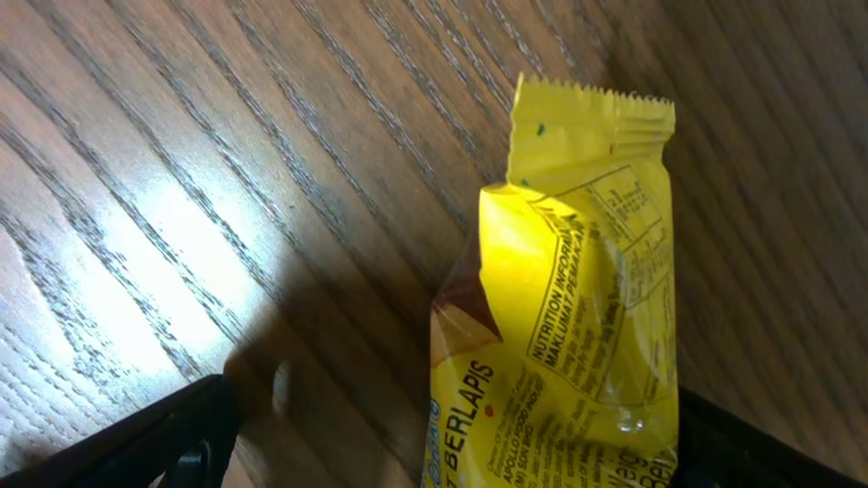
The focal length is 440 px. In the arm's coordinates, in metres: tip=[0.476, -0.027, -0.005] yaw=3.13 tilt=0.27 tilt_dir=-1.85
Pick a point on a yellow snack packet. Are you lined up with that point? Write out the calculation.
Yellow snack packet: at (556, 384)
Spot straight below the gripper: (432, 400)
Error right in the image: about 0.019 m
Error up in the image: about 0.016 m
Image right, in the arm's axes = (cos(yaw), sin(yaw)) = (cos(3.13), sin(3.13)) = (-1.000, 0.012)
Image up, in the arm's axes = (-sin(yaw), cos(yaw)) = (-0.012, -1.000)
Move = error right * image right + error up * image up = 0.019 * (-1.000, 0.012) + 0.016 * (-0.012, -1.000) = (-0.019, -0.016) m
Target = tip + move = (0.476, -0.027) + (-0.019, -0.016) = (0.457, -0.043) m
Distance to move = sqrt((-0.019)^2 + (-0.016)^2) = 0.025 m
Lined up (within 0.02 m)? 0.025 >= 0.02, so no
